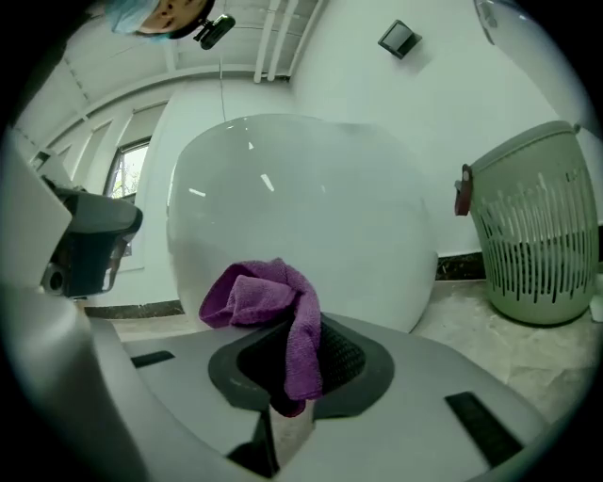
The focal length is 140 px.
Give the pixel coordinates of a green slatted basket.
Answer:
(537, 226)

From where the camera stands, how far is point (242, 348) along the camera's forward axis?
0.052 meters

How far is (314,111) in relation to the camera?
3.498 ft

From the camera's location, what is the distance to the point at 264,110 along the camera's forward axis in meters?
1.180

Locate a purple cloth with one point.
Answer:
(268, 292)

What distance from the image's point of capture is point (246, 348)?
0.054 meters

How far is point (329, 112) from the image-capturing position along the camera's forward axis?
89.5 centimetres
